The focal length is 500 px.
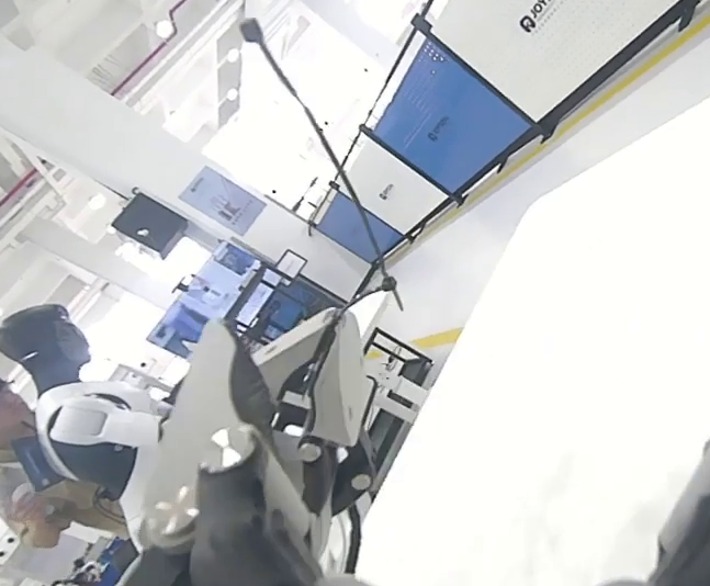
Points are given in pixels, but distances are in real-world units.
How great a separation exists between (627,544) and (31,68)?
174.13 inches

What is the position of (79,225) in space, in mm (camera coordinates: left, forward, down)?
(2143, 5200, -578)

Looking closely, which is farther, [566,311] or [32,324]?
[32,324]

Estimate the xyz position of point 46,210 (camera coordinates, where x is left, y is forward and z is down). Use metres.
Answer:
(2.288, 5.037, -0.674)

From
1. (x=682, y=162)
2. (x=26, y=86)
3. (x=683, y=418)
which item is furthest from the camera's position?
(x=26, y=86)

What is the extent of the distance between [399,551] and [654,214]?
0.430 m

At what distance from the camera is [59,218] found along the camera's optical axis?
520.8 cm

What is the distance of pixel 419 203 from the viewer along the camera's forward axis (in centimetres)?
427.4

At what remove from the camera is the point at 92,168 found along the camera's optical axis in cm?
399.1

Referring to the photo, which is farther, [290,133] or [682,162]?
[290,133]

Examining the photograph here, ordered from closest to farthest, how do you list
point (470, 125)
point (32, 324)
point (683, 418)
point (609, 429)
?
point (683, 418) < point (609, 429) < point (32, 324) < point (470, 125)

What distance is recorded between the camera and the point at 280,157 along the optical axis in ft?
17.995

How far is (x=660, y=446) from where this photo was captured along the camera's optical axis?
26.6cm

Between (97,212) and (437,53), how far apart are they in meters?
3.371

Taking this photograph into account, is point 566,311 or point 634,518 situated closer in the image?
point 634,518

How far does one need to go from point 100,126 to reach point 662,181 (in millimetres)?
4197

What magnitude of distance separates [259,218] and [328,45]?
217.1 cm

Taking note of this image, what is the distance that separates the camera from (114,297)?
17.148ft

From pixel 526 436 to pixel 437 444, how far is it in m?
0.176

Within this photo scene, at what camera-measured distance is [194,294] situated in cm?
457.5

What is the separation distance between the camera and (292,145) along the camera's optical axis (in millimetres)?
5476

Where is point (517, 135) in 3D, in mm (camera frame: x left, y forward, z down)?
(-1049, 3050, -1037)

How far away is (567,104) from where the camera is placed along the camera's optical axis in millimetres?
2632
